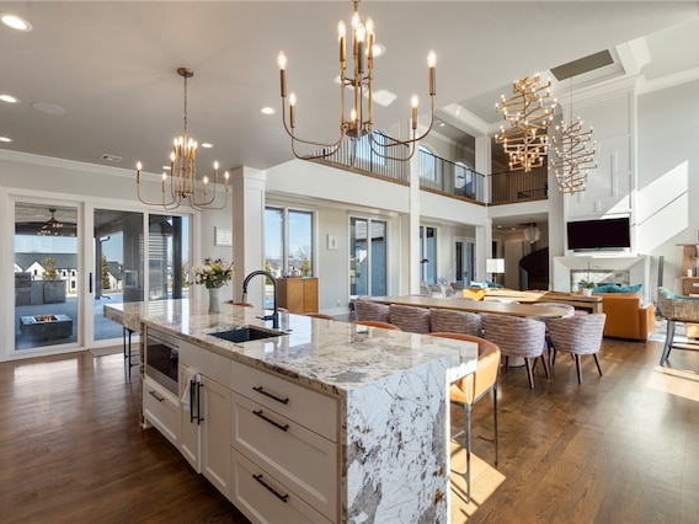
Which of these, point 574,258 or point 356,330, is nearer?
point 356,330

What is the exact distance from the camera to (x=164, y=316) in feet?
9.18

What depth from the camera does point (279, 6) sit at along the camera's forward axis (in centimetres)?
216

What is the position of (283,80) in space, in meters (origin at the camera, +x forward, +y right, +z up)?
(1.87, -0.33, 0.90)

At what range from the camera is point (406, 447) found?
55.5 inches

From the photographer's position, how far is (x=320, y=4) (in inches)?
85.0

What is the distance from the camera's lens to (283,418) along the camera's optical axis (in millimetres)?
1437

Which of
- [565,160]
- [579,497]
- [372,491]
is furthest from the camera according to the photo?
[565,160]

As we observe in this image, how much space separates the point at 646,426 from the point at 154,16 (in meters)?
4.35

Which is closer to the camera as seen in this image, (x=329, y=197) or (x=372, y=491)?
(x=372, y=491)

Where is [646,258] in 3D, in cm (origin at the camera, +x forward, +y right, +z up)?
(826, 632, 7)

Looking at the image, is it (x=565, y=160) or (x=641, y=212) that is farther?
(x=641, y=212)

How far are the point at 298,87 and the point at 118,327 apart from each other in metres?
4.75

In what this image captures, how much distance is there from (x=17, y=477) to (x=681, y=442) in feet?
13.8

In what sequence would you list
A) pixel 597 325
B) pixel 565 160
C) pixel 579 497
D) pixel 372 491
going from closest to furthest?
pixel 372 491 < pixel 579 497 < pixel 597 325 < pixel 565 160

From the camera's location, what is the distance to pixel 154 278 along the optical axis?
5.96 metres

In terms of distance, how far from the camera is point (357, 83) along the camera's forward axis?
1899 millimetres

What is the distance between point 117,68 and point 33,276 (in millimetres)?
3693

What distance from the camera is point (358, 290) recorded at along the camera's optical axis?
30.9 ft

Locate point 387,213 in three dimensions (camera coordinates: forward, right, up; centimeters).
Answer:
(936, 92, 120)

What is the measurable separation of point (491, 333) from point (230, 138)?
3589 millimetres

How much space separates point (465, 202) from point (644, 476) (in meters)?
9.14

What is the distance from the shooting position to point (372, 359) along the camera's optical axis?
1571mm
